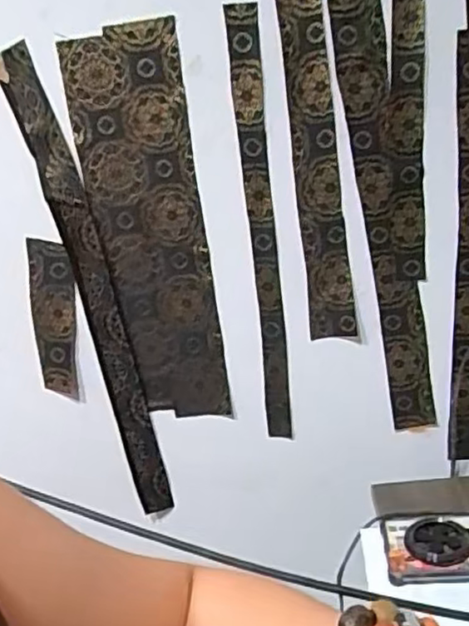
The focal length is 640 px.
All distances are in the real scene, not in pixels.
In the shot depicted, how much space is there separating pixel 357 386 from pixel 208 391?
163 millimetres

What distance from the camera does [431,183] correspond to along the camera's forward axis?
0.61 metres

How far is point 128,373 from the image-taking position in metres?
0.71

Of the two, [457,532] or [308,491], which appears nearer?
[457,532]

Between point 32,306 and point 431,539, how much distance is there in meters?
0.47

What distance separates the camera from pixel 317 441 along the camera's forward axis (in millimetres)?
722

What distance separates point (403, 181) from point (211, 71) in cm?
21.5

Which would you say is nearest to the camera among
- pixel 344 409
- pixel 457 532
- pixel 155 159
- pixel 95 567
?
pixel 95 567

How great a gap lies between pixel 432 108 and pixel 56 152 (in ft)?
1.21

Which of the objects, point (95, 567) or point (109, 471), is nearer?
point (95, 567)

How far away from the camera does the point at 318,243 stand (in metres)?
0.65

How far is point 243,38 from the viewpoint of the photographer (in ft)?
1.95

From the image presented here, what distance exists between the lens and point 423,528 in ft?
1.96

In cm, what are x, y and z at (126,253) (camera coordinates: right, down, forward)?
(-11.2, -6.1, 66.5)

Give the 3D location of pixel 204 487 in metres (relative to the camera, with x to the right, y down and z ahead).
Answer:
(-0.036, 0.208, 0.765)

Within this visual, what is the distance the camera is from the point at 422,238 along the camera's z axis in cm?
63.6

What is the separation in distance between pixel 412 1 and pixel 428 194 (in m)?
0.17

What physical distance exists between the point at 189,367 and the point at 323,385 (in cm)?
14.8

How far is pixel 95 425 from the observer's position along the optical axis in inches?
28.65

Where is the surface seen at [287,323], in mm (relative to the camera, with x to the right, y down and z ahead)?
(56, 12, 678)

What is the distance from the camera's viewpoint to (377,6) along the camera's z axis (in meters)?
0.58

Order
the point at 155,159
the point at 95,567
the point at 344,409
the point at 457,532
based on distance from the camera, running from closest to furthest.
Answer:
the point at 95,567 → the point at 457,532 → the point at 155,159 → the point at 344,409

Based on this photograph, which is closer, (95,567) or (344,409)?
(95,567)
